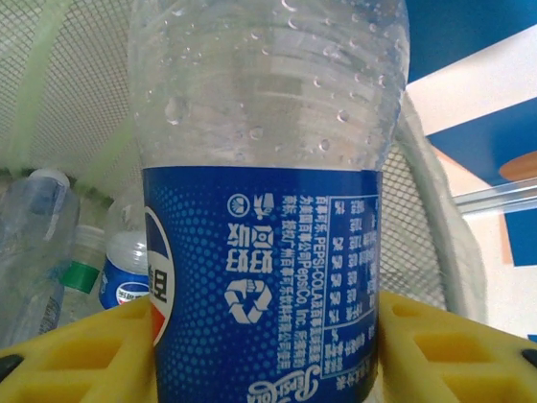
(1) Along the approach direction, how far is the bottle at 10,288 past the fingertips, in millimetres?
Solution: 105 millimetres
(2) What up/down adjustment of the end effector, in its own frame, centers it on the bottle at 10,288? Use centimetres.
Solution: 9 centimetres down
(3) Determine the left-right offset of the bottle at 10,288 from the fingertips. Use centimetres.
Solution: 16 centimetres to the left
